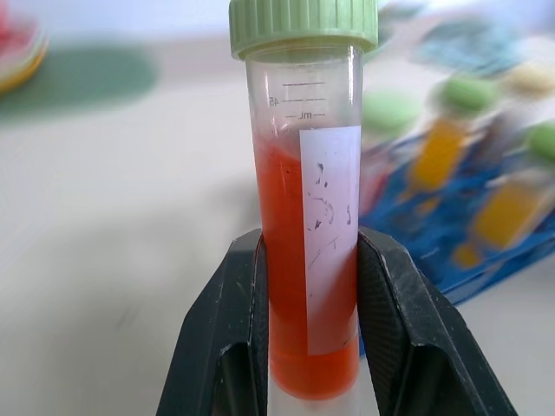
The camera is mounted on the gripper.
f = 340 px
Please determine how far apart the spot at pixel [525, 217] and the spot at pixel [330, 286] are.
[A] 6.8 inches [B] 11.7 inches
A
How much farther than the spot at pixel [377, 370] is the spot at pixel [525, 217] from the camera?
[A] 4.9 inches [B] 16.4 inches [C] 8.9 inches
A
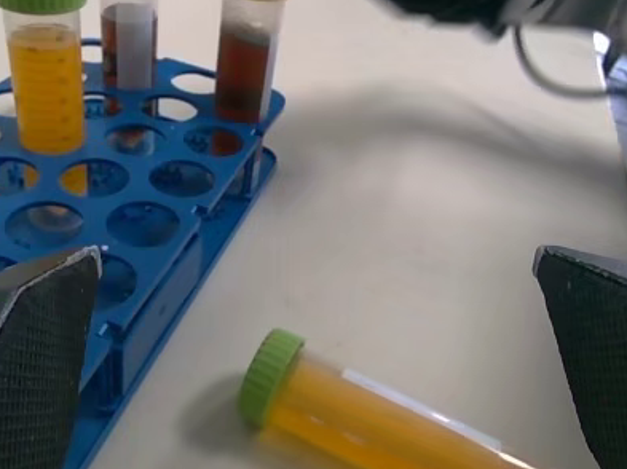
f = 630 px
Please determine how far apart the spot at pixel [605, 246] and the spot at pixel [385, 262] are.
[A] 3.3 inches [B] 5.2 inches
B
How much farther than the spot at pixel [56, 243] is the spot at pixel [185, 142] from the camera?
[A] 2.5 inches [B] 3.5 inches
A
